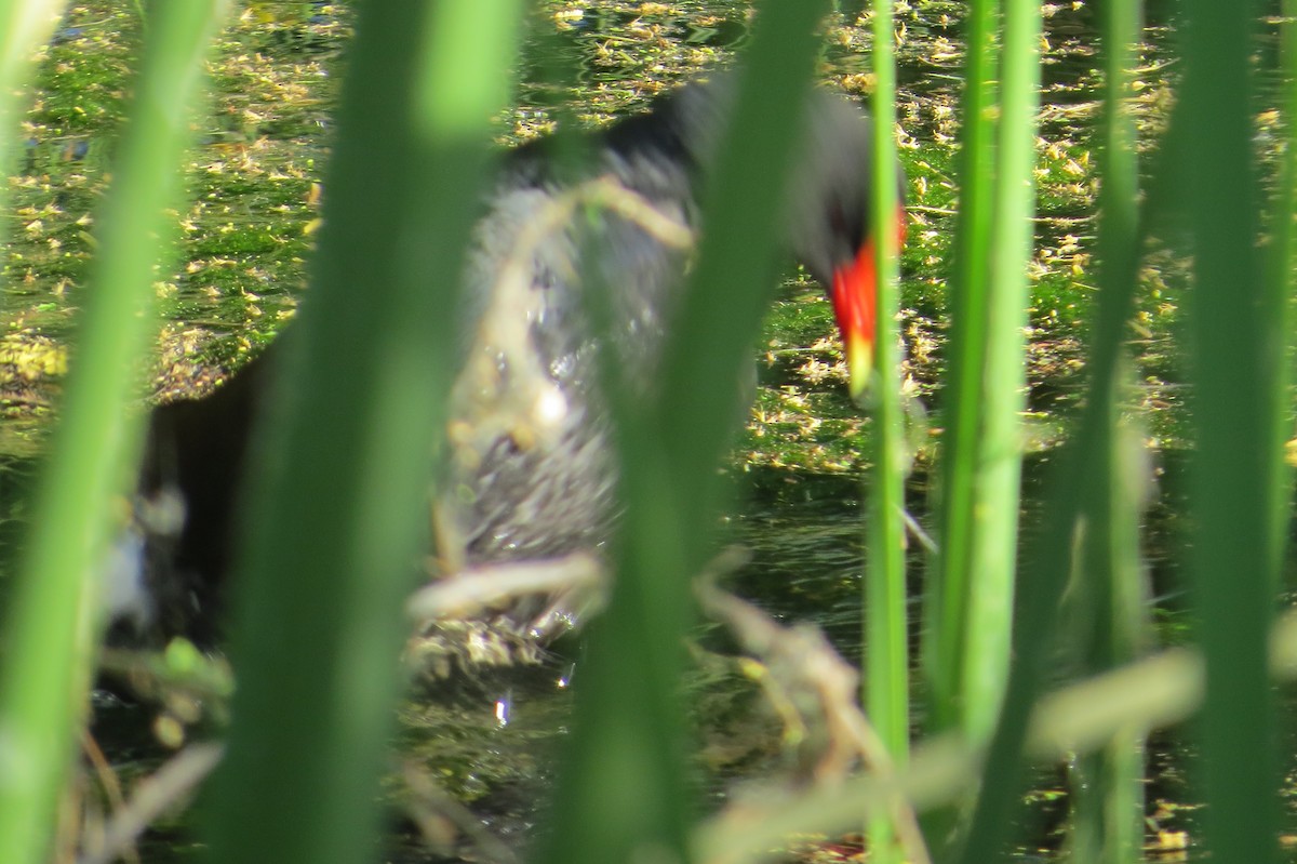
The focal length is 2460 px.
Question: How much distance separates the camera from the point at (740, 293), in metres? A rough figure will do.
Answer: About 0.31 metres.

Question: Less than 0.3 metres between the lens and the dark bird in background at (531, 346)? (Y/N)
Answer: N.

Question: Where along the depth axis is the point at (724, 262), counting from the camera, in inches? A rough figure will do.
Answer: About 12 inches.

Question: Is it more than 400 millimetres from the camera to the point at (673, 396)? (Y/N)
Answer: N.

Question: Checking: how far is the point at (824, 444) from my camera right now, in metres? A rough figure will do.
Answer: About 0.73 metres.

